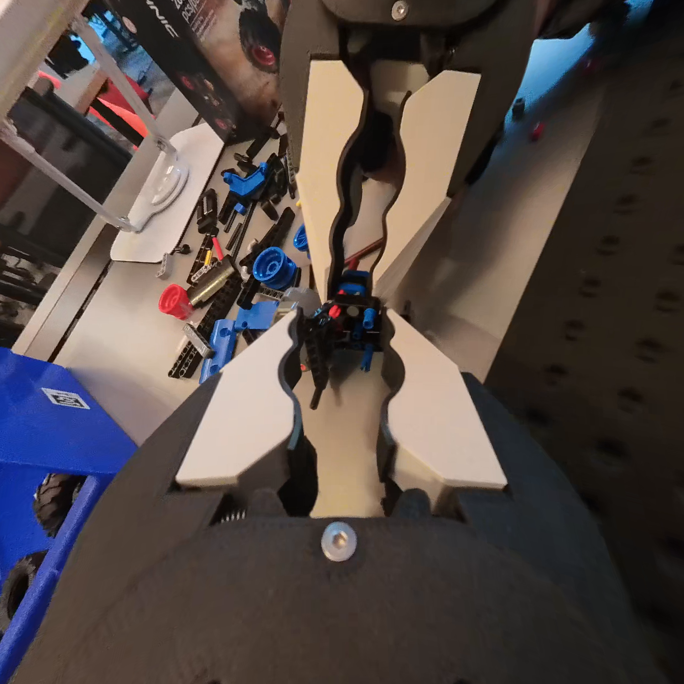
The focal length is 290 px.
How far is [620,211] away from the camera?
0.130 meters

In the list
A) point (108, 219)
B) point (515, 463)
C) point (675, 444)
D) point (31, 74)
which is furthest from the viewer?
point (108, 219)

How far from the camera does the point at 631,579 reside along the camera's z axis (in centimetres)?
9.4

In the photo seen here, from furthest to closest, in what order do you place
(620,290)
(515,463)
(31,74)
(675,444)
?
1. (31,74)
2. (620,290)
3. (675,444)
4. (515,463)

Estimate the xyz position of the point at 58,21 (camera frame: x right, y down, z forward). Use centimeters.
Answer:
(-25.7, -29.0, 26.0)

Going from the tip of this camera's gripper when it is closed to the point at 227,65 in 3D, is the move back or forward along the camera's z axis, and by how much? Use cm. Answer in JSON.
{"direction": "forward", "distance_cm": 13.0}

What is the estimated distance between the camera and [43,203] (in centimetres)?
103.5

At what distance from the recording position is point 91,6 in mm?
2690

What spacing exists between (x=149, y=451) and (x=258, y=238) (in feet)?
0.808

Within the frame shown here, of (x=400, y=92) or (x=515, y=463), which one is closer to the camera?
(x=515, y=463)

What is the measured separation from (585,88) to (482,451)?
0.242 metres

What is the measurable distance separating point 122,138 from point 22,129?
2037 millimetres

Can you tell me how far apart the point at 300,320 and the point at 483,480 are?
0.090m

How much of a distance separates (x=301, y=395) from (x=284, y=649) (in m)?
0.161

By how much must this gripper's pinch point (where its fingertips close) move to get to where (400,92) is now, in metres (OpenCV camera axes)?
(0.026, -0.095, -0.025)

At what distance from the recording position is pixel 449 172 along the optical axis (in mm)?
113

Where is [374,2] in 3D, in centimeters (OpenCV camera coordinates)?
(1.2, -12.1, 10.3)

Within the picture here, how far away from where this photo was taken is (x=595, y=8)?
0.150 metres

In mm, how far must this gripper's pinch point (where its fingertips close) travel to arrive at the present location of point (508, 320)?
89

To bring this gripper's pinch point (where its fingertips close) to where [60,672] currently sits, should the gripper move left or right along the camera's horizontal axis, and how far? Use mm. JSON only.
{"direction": "left", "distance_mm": 36}

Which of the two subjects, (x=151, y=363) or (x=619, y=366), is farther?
(x=151, y=363)

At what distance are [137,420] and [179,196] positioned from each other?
28.4cm

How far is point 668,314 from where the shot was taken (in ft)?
0.365

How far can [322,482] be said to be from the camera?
0.171m

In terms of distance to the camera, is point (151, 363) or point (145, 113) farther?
point (145, 113)

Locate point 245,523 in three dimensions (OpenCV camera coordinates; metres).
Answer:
(-0.017, 0.033, 0.051)

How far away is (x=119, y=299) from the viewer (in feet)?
1.203
